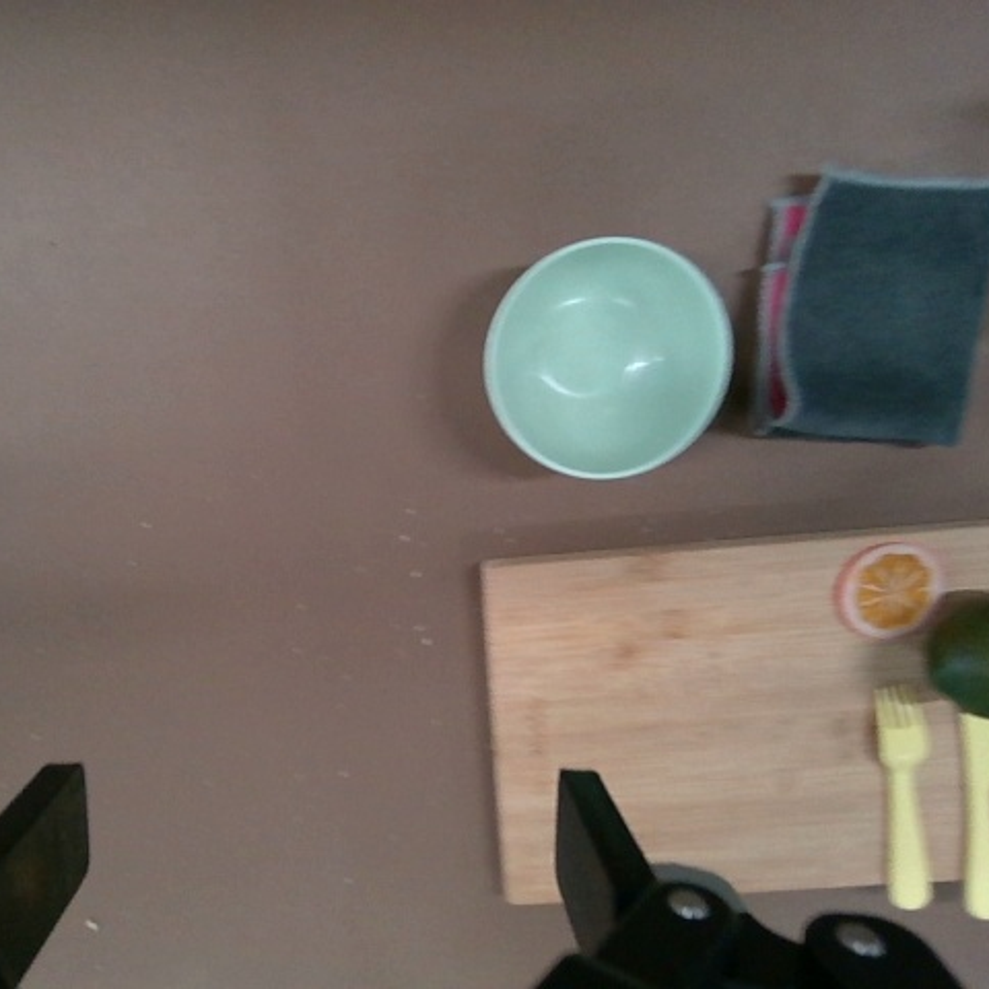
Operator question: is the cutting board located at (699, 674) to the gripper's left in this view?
No.
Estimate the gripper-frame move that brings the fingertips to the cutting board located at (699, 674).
Move the gripper 206 millimeters right, 84 millimeters down and 308 millimeters forward.
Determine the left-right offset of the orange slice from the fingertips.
About 310 millimeters right.
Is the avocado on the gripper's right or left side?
My answer: right.
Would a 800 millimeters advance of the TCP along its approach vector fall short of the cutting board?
No.
